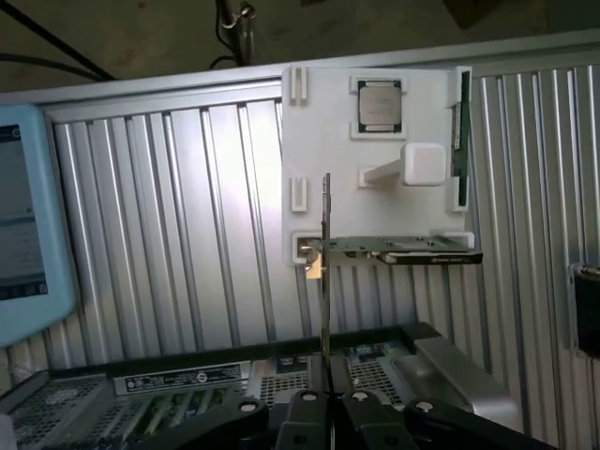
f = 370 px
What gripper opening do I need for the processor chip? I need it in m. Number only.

0.043

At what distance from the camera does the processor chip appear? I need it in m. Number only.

0.373

